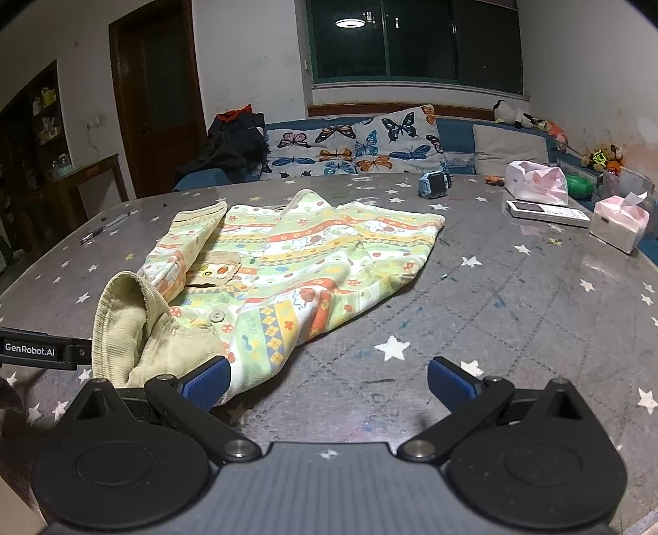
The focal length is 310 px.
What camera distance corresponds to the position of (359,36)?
6.870ft

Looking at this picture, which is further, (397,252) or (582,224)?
(582,224)

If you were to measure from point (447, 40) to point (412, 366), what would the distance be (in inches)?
124.27

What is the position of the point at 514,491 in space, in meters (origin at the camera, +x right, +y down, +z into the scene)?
(0.033, 0.036, 0.037)

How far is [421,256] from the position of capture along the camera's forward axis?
0.984ft

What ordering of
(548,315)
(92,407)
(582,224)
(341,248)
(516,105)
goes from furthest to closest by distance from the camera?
(516,105) > (582,224) > (341,248) > (548,315) > (92,407)

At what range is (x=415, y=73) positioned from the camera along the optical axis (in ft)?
7.393

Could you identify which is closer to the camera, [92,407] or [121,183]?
[92,407]

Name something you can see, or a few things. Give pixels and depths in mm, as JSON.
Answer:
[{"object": "button", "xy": [216, 316], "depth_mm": 245}, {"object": "white remote", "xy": [547, 214], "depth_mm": 379}, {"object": "garment", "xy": [296, 264], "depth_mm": 313}]

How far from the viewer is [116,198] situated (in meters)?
2.373

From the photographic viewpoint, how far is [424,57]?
2.155m

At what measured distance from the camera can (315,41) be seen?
2139 mm

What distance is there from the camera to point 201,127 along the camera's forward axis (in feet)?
6.622

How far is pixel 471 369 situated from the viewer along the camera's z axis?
0.189m

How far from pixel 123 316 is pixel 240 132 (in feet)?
6.171

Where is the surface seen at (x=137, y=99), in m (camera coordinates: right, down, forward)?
(-1.705, -1.654, 1.952)

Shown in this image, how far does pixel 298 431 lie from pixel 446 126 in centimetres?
215.4

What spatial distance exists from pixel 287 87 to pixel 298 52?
0.290 metres
